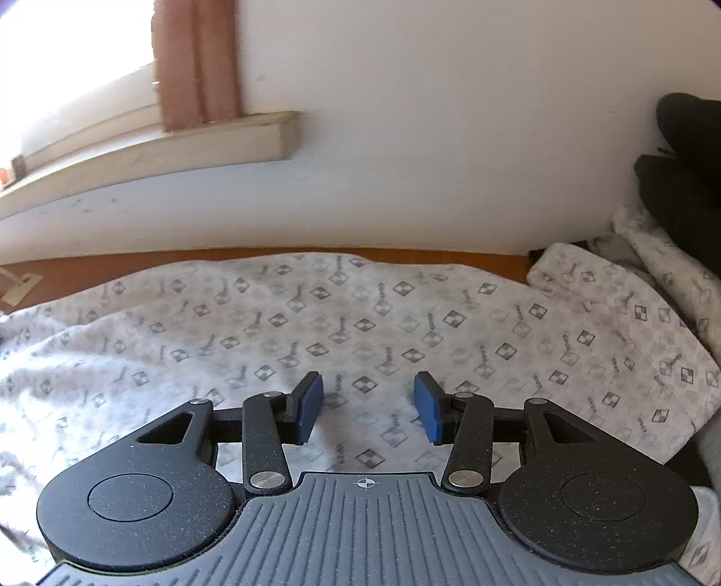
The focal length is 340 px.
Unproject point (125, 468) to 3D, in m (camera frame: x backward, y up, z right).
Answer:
(-0.050, -0.033, -0.049)

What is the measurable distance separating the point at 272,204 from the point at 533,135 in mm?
199

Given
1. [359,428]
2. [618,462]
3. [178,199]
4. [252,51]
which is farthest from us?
[178,199]

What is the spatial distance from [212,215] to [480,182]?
0.209 meters

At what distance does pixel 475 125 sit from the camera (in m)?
0.197

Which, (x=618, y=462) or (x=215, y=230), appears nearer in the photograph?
(x=618, y=462)

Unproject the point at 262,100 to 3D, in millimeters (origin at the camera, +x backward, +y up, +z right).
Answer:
(-190, 139, -71)

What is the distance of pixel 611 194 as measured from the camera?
0.216m

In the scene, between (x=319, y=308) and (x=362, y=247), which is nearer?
(x=319, y=308)

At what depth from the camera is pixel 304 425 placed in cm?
10.2

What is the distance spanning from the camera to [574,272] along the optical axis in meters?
0.217

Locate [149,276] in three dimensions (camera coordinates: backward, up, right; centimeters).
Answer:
(-21.1, 2.2, -16.1)

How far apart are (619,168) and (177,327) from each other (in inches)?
13.54

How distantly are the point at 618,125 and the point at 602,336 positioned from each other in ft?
0.538

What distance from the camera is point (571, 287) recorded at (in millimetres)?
207

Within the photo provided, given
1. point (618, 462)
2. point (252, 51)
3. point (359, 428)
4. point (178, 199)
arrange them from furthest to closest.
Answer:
point (178, 199)
point (252, 51)
point (359, 428)
point (618, 462)

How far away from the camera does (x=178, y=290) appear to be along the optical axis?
204mm

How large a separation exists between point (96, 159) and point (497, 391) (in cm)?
31.7

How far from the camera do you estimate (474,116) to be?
0.636 feet

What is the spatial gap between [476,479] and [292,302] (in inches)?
6.45

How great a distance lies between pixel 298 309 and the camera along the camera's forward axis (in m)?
0.199

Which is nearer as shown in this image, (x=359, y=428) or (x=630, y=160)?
(x=359, y=428)

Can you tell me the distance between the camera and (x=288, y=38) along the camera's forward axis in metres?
0.162
